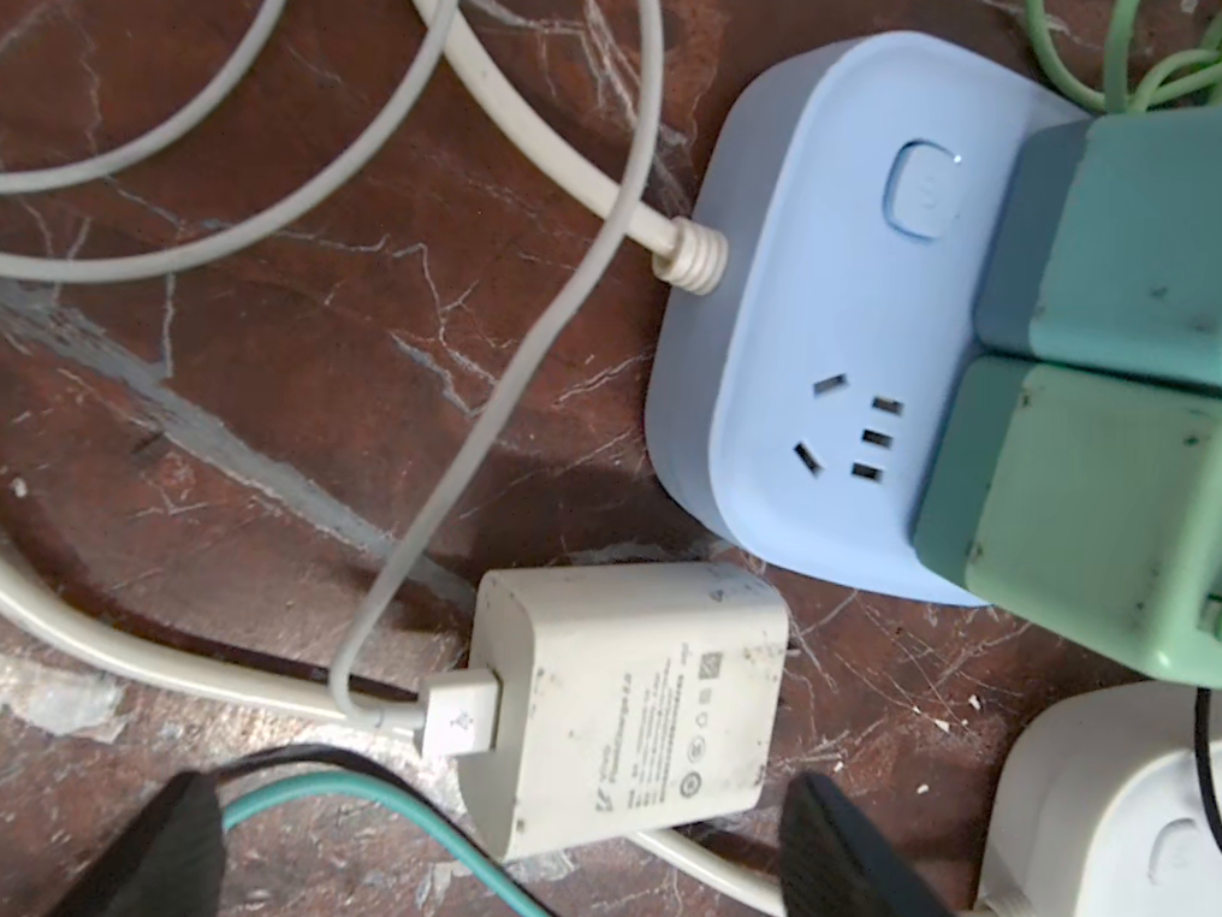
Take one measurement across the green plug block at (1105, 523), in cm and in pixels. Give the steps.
Real size ≈ 4.0 cm
Edge pixels: (1068, 636), (1151, 385)
Size in pixels = sqrt((1151 - 1068)^2 + (636 - 385)^2) = 264 px
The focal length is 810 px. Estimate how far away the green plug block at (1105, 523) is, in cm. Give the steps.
Distance from the camera = focal length * real size / size in pixels = 810 * 4.0 / 264 = 12.3 cm
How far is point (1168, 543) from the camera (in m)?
0.121
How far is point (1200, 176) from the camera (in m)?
0.125
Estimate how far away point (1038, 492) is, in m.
0.140
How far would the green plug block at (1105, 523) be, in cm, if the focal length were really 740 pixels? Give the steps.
Distance from the camera = focal length * real size / size in pixels = 740 * 4.0 / 264 = 11.2 cm
